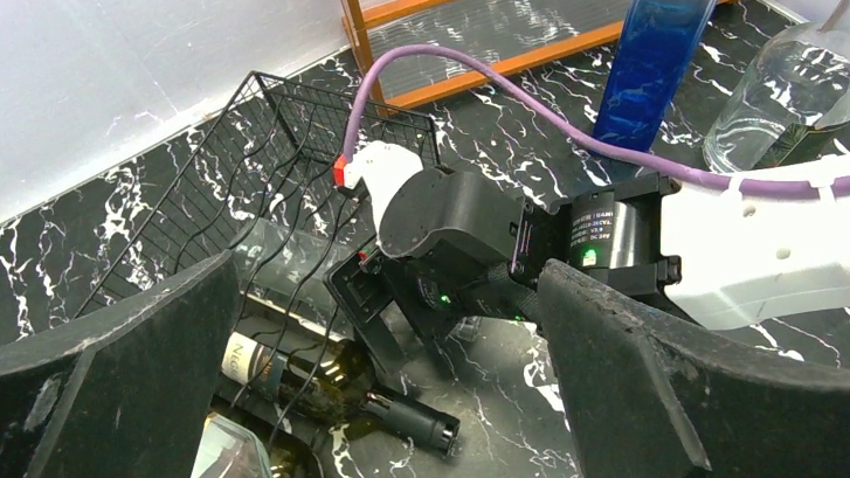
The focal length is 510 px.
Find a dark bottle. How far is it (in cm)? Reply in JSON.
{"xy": [287, 454], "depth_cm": 40.4}
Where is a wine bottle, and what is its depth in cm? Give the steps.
Location: (345, 396)
Endpoints: (333, 423), (354, 343)
Span in pixels = √((354 − 333)² + (423 − 343)²) = 83 px
True span ≈ 6.5 cm
Depth = focal length × true span / span in pixels = 510 × 6.5 / 83 = 39.9 cm
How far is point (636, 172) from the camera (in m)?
0.552
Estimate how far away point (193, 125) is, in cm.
69.2
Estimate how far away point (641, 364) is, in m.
0.087
